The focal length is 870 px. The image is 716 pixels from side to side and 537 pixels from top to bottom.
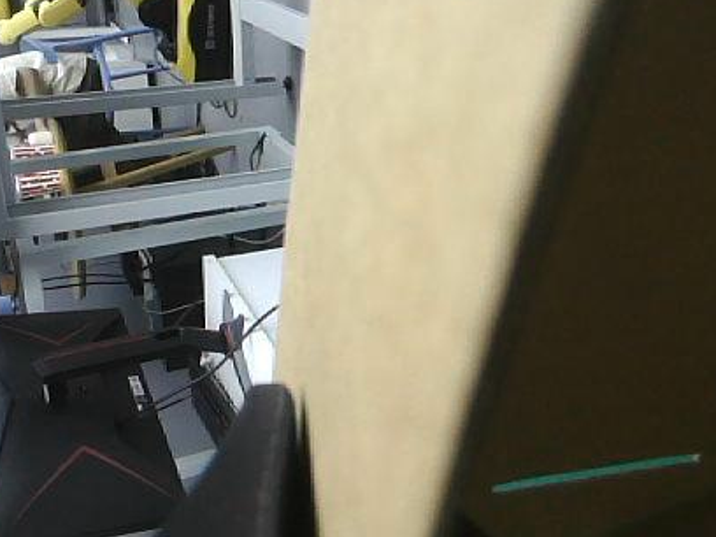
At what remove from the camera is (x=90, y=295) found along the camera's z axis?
9.629ft

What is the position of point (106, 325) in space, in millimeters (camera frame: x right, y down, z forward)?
(-591, 134, 2022)

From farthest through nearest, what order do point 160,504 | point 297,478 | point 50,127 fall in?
point 50,127, point 160,504, point 297,478

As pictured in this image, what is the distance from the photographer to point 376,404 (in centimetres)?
7.6

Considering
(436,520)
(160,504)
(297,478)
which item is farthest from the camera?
(160,504)

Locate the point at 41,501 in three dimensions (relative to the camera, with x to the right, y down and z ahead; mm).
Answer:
(-559, 410, 1538)

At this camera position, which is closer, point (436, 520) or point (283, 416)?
point (436, 520)

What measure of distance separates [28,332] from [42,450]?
41.6 centimetres

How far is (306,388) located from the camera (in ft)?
0.348

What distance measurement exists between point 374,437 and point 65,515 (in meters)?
1.586

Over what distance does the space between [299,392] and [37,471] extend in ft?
5.366

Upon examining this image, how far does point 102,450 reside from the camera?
1.673 meters

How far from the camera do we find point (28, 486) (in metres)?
1.563

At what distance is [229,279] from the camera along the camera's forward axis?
1895 mm

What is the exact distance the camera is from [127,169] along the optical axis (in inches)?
128.37

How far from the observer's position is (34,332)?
198.0 centimetres

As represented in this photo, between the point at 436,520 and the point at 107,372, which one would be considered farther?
the point at 107,372

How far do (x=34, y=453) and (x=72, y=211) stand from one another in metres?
0.675

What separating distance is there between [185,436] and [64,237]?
0.818 meters

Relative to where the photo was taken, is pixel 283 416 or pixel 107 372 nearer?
pixel 283 416

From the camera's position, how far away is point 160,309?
2.835 metres

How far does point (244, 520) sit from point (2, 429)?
176.5 centimetres

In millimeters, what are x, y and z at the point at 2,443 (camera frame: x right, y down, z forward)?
(-677, 333, 1650)
